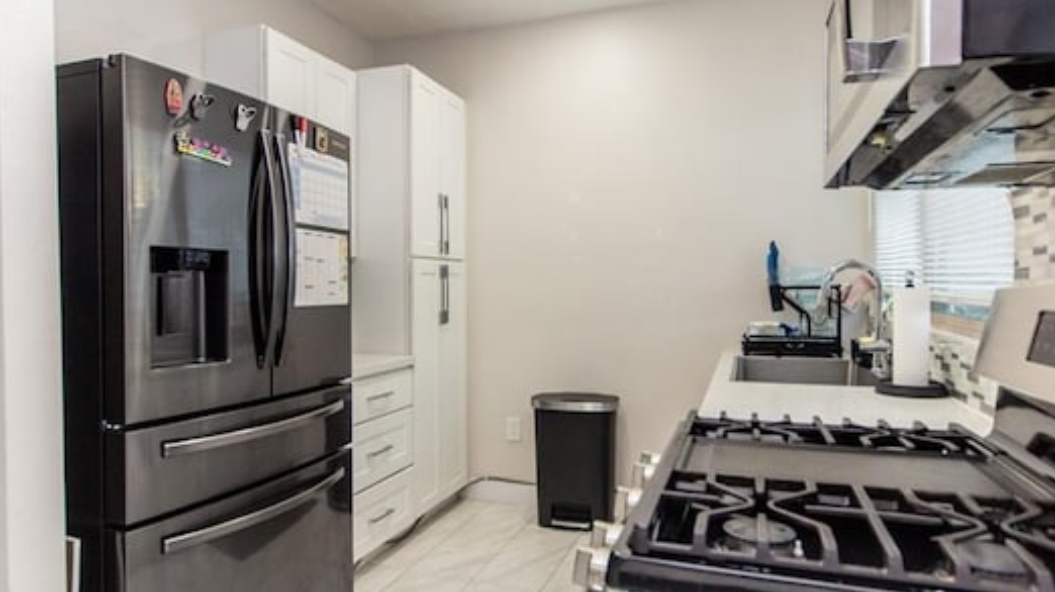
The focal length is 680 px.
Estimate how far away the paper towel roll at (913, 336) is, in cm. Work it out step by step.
Endpoints: (912, 286), (910, 386)
Real size ≈ 24.9 cm
Apparent size = √((912 − 910)² + (386 − 286)²) = 100 px
Depth = focal length × real size ÷ apparent size = 680 × 24.9 ÷ 100 = 169.3 cm
